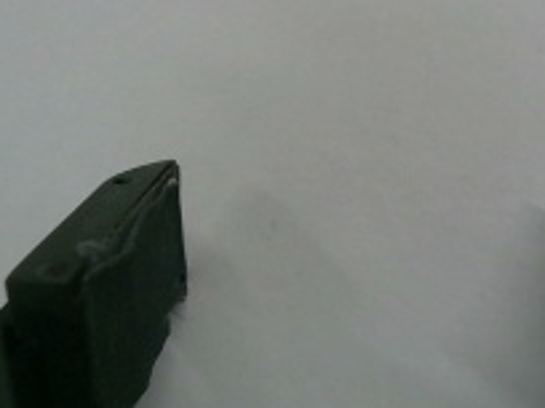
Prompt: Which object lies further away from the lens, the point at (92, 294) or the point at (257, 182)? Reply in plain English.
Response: The point at (257, 182), I'd say.

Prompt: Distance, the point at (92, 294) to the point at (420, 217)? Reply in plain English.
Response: ~66 millimetres

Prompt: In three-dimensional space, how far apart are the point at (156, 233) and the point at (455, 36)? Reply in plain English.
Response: About 86 millimetres.

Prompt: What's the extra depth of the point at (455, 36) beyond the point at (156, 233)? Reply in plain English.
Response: Looks like 47 millimetres.

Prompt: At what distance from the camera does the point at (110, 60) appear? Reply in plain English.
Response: 133 millimetres, roughly.

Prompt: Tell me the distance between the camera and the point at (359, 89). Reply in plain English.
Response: Maybe 125 millimetres.

